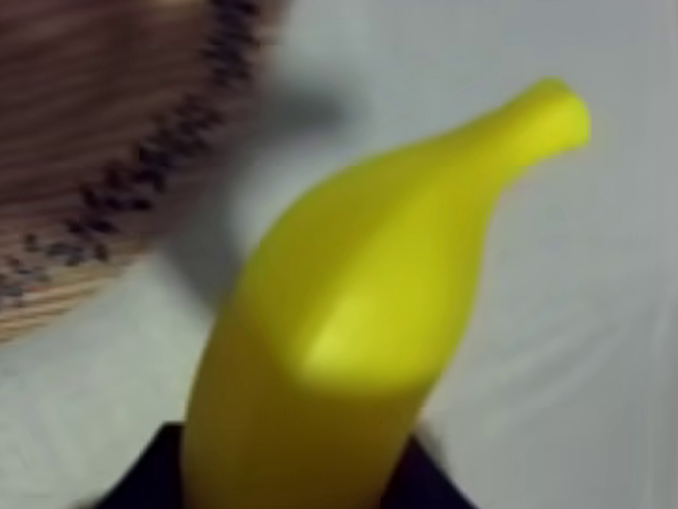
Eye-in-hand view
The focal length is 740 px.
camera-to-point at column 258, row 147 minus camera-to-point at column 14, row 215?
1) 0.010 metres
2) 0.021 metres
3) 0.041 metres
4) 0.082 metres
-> 3
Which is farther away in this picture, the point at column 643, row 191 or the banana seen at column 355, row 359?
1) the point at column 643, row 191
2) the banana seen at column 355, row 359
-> 1
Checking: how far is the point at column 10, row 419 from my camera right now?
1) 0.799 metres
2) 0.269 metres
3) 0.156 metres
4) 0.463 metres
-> 2
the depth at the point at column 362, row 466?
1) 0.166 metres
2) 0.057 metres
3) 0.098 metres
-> 3
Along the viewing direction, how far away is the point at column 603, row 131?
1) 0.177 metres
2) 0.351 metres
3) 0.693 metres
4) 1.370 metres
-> 2
